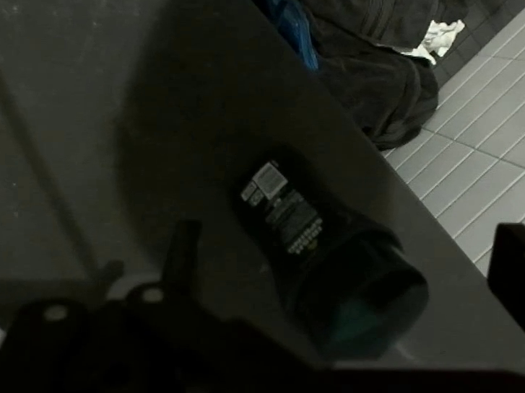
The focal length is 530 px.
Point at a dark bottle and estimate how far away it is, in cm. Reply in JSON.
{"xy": [353, 291], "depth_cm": 16.0}
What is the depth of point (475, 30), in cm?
129.3
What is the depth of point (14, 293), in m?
0.280
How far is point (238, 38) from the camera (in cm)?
26.0
